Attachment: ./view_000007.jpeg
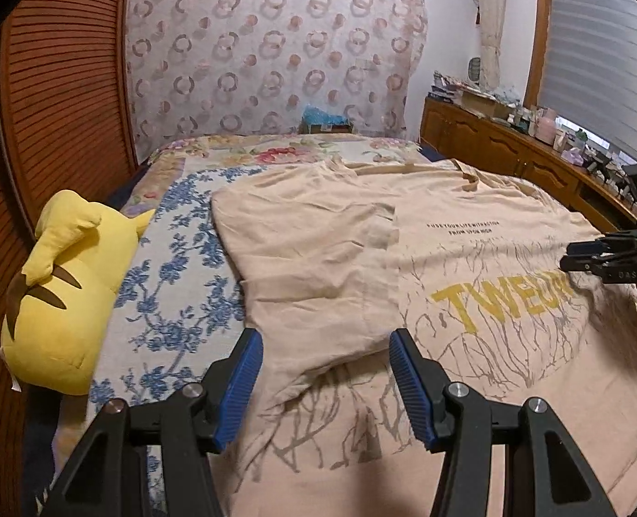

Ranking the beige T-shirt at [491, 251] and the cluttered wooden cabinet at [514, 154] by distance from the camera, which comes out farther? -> the cluttered wooden cabinet
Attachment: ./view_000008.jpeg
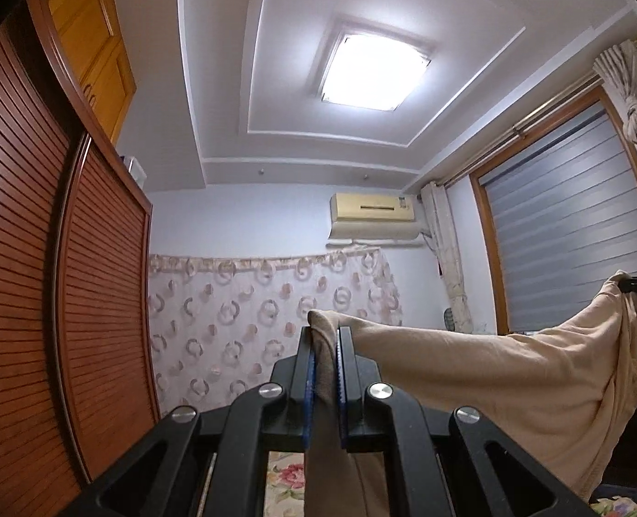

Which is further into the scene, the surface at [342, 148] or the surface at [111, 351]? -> the surface at [342, 148]
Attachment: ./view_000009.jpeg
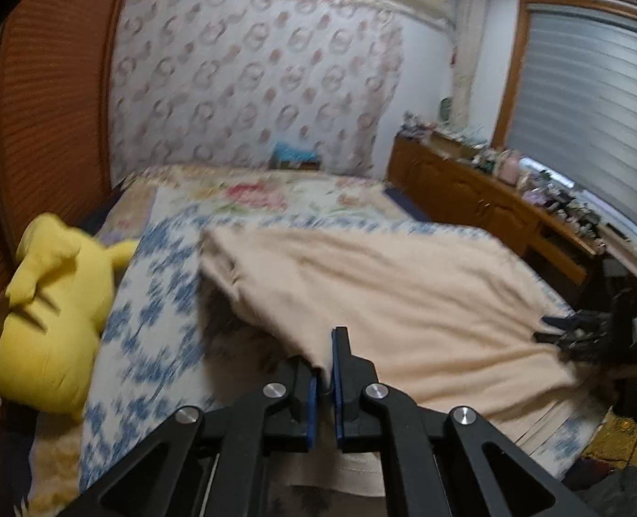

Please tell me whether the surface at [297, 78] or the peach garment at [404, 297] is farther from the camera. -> the surface at [297, 78]
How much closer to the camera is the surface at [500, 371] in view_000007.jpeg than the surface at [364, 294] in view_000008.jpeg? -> 2282 millimeters
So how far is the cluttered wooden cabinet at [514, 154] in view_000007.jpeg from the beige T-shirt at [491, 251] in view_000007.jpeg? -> 1532 millimeters
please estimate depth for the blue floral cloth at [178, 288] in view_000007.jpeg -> 195 millimeters
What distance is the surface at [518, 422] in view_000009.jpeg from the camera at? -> 175 millimeters
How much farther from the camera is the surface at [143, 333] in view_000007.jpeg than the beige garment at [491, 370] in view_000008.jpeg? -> 57 millimeters
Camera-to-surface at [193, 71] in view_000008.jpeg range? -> 1154 millimeters
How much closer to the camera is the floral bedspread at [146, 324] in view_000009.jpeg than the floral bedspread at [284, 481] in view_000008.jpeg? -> 828 millimeters
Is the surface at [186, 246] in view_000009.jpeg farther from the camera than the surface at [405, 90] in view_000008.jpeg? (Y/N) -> N
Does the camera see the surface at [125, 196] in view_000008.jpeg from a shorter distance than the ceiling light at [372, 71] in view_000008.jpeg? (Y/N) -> Y
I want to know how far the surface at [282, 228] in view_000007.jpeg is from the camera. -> 251 millimeters
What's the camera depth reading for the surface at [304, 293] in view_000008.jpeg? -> 2309 millimeters
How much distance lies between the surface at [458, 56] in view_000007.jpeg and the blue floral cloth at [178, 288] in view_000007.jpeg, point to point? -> 2707 millimeters
